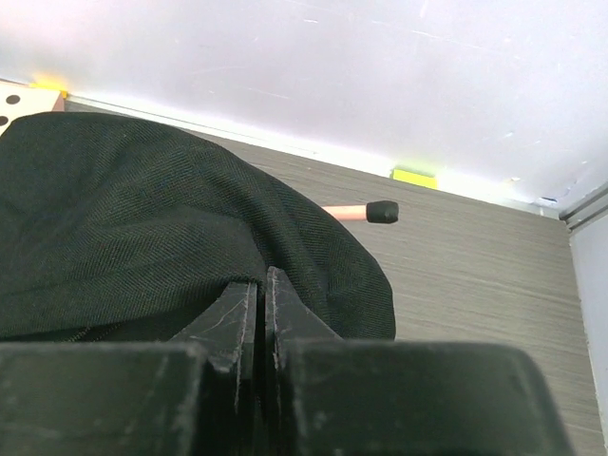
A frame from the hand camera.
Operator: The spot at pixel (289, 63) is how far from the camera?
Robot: 55.9 cm
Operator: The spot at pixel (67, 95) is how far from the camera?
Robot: 65.3 cm
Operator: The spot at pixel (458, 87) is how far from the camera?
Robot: 55.7 cm
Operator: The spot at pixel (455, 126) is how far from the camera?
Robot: 61.4 cm
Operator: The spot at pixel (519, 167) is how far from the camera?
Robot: 66.4 cm
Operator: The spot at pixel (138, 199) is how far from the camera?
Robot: 16.7 cm
